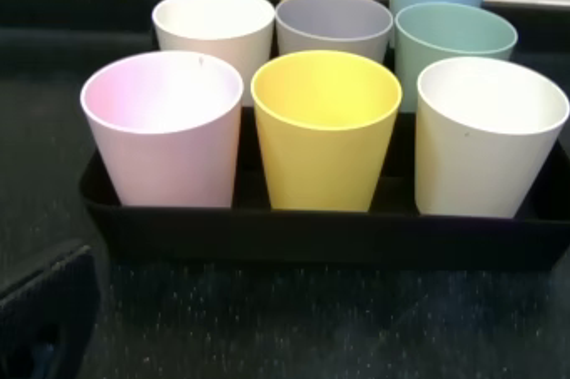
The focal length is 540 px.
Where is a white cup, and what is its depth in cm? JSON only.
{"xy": [488, 134], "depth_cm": 25.9}
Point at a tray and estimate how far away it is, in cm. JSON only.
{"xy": [338, 227], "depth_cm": 27.6}
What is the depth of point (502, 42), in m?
0.375
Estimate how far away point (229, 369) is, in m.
0.243
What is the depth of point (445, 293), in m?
0.287
